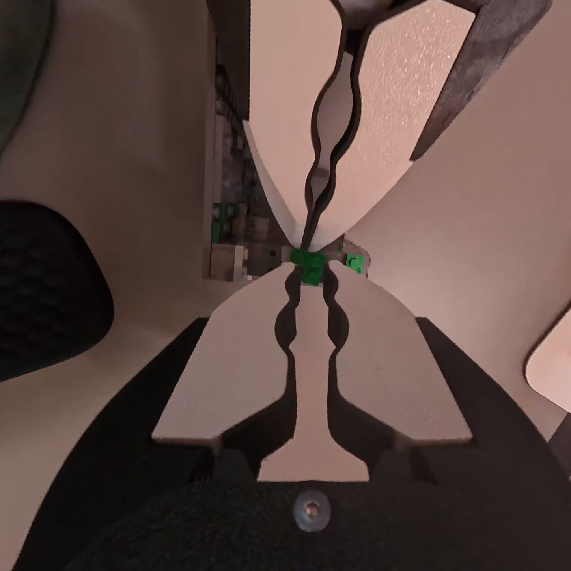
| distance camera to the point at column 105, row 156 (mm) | 250 |
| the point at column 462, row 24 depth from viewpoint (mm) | 83 |
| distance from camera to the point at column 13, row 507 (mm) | 333 |
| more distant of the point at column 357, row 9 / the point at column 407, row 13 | point at column 357, row 9 |
